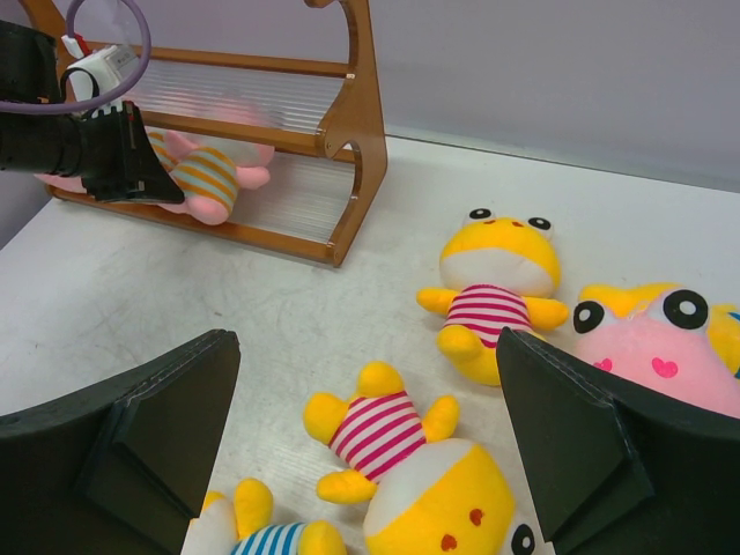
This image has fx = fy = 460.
> Is the pink-striped shirt @ x=382, y=433 close enough for the gripper's fingertips, given they can travel 36 cm at most?
Yep.
> Relative to the photo, should the pink-striped shirt @ x=382, y=433 be pushed down or up so it arrives at the pink toy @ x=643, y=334?
Up.
> Would you say the gripper sits to the left of the heart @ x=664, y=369?
Yep.
> So if the heart @ x=664, y=369 were to go to where the pink toy @ x=643, y=334 is, what's that move in the camera's left/right, up/down and forward/back?
Left by 0.6 cm; up by 2.2 cm; forward by 1.3 cm.
